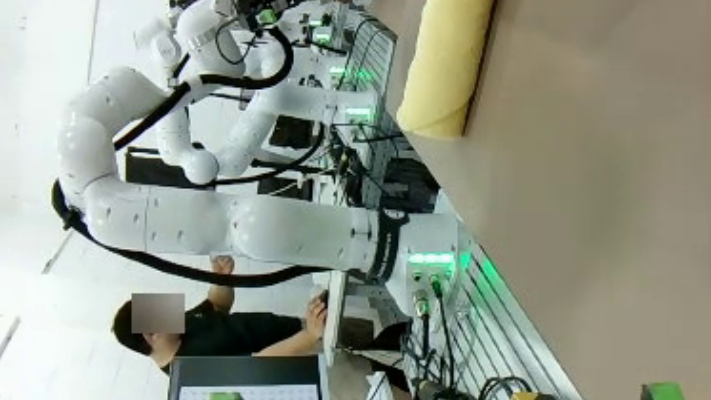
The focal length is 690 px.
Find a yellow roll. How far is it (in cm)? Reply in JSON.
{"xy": [448, 46], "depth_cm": 76.6}
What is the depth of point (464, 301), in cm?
114.8
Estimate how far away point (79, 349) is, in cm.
367.5
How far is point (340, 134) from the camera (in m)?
2.351
